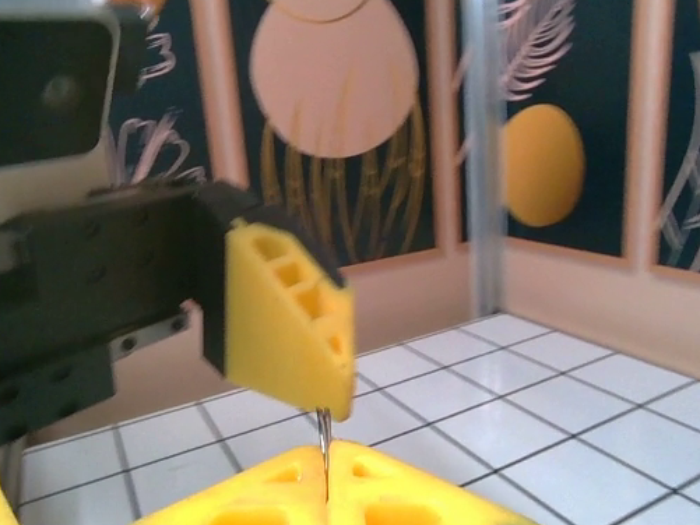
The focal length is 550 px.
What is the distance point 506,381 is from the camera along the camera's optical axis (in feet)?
2.198

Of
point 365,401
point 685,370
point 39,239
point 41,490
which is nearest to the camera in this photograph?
point 39,239

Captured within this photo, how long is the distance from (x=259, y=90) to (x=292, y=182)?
0.131m

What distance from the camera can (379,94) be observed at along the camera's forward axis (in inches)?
32.12

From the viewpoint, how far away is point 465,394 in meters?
0.649

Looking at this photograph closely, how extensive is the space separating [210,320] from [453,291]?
0.784 meters

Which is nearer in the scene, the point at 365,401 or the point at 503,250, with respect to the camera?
the point at 365,401

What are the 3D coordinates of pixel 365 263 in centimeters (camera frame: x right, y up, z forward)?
(2.3, -0.1, 84.9)

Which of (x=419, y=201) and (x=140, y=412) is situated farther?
(x=419, y=201)

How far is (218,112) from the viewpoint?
0.708 metres

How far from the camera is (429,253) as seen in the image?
0.906 metres

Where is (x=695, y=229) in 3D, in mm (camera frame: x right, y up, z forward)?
(396, 38, 658)

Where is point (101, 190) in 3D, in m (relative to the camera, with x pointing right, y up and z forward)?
(-0.076, 0.022, 0.164)

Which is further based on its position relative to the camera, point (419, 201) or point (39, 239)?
point (419, 201)

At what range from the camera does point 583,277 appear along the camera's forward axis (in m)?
0.806

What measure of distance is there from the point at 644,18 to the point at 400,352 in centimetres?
50.5

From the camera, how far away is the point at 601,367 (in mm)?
690

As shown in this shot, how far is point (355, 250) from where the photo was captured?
0.839 m

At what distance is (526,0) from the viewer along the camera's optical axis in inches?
31.73

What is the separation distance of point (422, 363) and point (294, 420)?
0.207m

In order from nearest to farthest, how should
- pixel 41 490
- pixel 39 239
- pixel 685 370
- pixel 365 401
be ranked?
pixel 39 239 → pixel 41 490 → pixel 365 401 → pixel 685 370

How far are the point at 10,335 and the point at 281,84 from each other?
2.134 ft

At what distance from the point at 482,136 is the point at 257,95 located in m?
0.370
